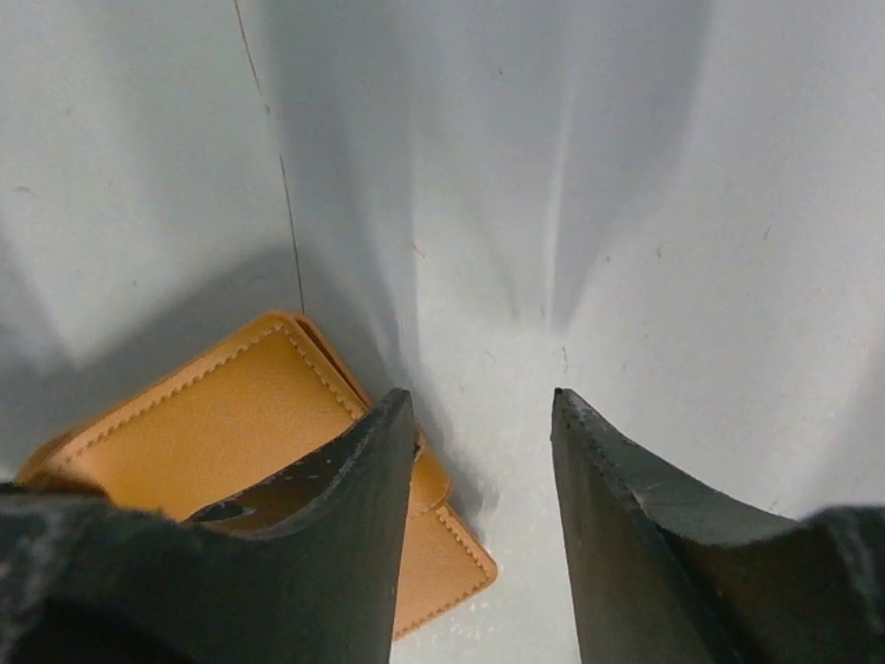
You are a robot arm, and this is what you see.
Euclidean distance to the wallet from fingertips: 5.4 cm
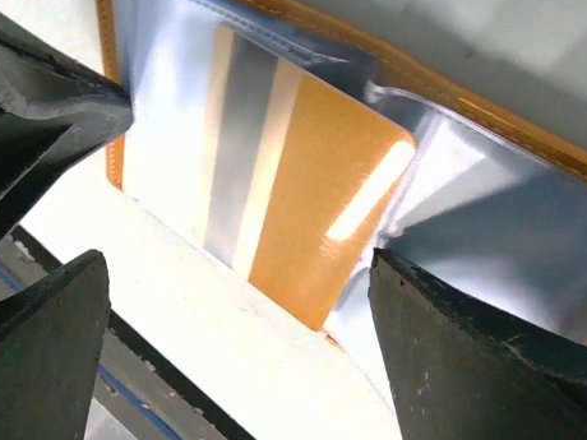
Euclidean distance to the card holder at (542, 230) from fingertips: 7.3 cm
